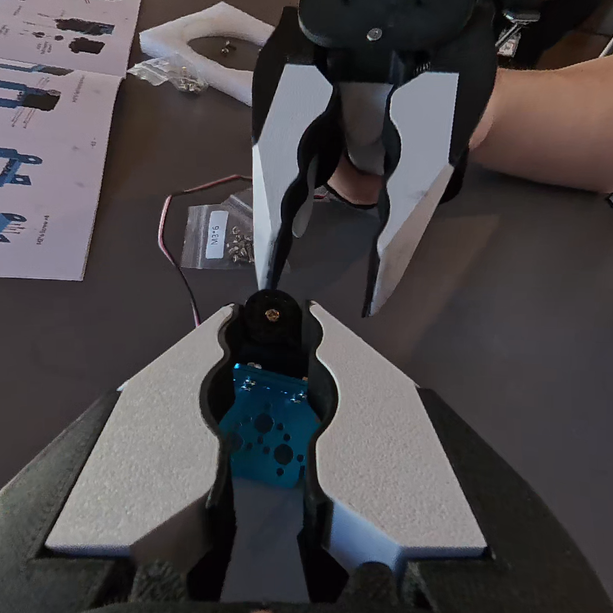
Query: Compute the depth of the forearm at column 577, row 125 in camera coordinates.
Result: Maybe 13.1 in.
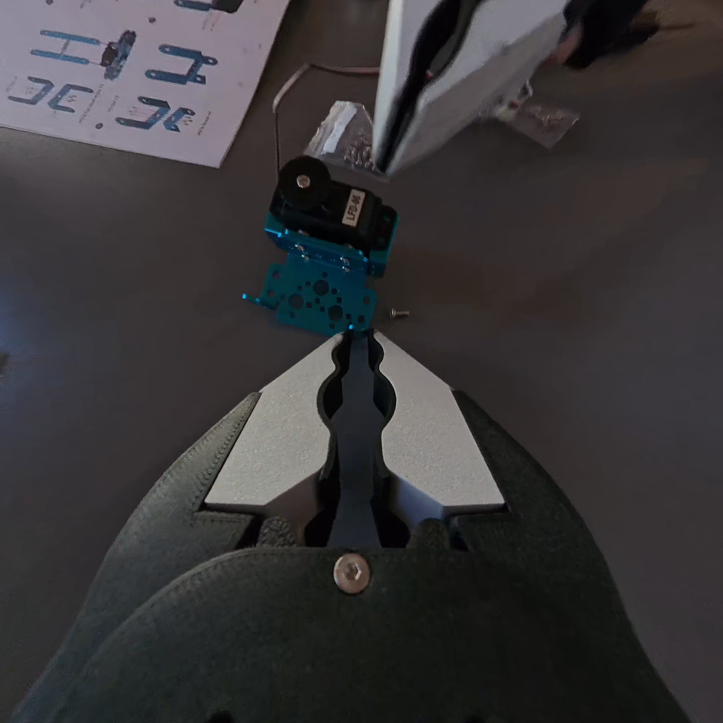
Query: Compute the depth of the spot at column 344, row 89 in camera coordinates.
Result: Maybe 8.4 in.
